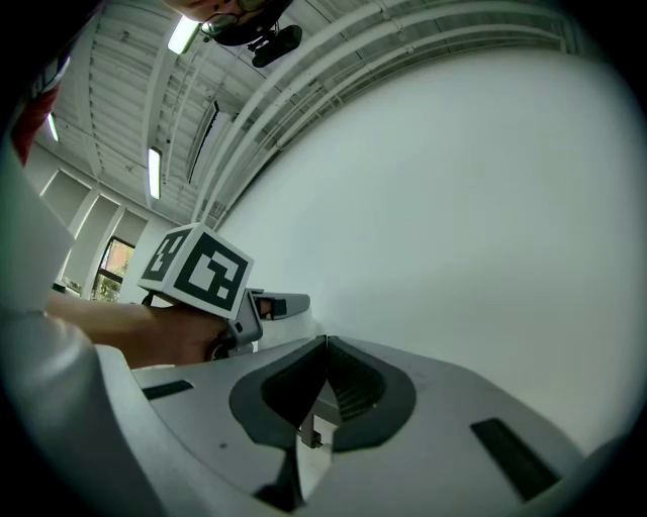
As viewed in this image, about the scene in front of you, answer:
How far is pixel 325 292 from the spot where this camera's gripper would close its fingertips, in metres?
0.209

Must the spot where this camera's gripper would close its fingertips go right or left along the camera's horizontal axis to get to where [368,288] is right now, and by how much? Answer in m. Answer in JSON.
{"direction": "right", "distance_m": 0.080}

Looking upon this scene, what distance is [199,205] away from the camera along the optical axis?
1.986 m

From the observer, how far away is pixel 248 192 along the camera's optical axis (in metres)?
1.607

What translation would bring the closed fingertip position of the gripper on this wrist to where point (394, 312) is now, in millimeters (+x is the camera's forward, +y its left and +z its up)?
(105, -110, -28)

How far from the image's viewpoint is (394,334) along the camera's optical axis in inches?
7.83

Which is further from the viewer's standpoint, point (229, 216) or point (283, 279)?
point (229, 216)

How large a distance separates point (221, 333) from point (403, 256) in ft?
0.874

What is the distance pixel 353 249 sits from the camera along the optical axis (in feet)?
1.013

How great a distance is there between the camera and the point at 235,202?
2.001 metres

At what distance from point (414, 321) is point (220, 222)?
10.029 ft

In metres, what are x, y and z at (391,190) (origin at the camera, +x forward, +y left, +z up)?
(0.300, -0.141, 0.147)

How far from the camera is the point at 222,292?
0.381 feet

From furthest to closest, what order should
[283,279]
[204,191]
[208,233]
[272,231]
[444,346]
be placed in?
[204,191]
[272,231]
[283,279]
[444,346]
[208,233]

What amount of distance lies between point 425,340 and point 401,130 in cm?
53.2

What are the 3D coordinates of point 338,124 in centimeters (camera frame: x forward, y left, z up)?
(71.7, -6.9, 77.4)

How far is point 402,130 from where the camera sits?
34.8 centimetres

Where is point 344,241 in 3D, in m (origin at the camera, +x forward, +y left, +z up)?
(0.333, -0.040, 0.037)

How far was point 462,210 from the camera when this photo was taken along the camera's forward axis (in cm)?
19.1

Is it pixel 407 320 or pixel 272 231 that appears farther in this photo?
pixel 272 231

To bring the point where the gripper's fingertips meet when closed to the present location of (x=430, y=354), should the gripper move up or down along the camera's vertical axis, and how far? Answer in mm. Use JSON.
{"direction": "down", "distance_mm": 73}

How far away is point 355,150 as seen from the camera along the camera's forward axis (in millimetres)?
463

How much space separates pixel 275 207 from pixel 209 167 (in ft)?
5.262

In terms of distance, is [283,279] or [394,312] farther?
[283,279]

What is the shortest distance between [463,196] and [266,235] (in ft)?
2.223

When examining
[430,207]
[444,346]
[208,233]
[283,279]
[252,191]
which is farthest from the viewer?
[252,191]

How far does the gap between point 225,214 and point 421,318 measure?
109.82 inches
